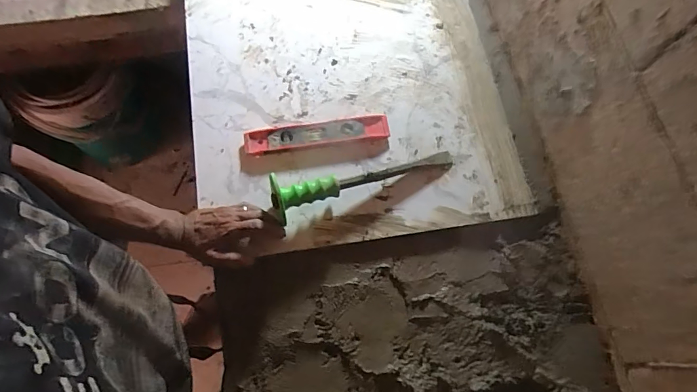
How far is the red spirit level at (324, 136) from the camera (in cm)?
68.5
